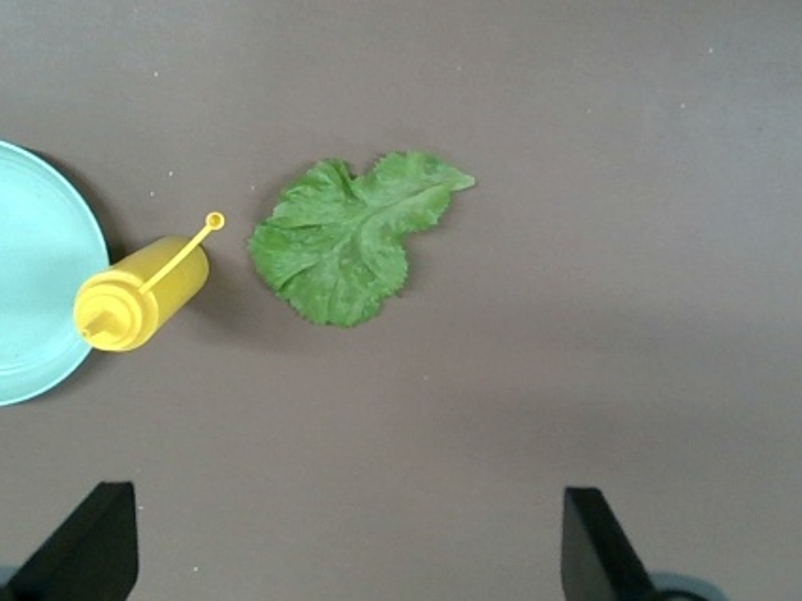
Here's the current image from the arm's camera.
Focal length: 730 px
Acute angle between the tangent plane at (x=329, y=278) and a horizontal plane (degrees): 6
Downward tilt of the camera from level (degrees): 76
